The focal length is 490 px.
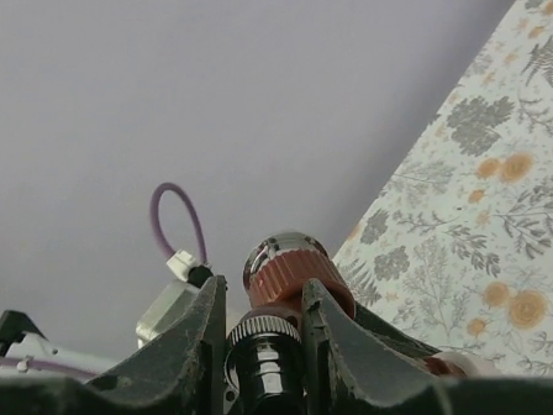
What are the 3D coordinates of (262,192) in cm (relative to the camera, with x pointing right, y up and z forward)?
(-2.3, 2.5, 79.5)

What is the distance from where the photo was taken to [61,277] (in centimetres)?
75.2

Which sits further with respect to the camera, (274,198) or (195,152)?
(274,198)

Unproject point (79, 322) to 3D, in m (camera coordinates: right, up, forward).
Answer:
(-0.324, -0.190, 0.782)

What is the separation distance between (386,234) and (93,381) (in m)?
0.660

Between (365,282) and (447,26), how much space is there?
1.432 ft

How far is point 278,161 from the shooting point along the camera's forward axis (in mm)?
787

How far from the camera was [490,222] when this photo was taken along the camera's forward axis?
55.1 centimetres

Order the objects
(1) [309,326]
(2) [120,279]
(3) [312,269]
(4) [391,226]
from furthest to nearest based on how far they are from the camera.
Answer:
(2) [120,279] → (4) [391,226] → (3) [312,269] → (1) [309,326]

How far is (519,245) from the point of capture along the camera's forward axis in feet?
1.654

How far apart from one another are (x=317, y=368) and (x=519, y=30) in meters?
0.733

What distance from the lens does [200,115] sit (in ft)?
2.411

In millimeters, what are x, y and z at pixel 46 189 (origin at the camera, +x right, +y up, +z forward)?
(-339, 26, 708)

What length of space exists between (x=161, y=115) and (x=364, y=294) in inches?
15.52

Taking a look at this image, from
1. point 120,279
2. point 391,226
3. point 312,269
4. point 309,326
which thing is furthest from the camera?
point 120,279

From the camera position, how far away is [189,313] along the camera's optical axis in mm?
113

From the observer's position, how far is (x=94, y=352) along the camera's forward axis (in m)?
0.804

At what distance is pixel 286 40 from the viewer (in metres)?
0.734

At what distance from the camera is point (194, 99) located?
2.378 feet

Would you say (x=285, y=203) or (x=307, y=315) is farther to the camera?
(x=285, y=203)

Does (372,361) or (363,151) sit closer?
(372,361)

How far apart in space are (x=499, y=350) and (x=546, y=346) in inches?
1.83

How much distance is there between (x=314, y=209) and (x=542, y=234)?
398 millimetres
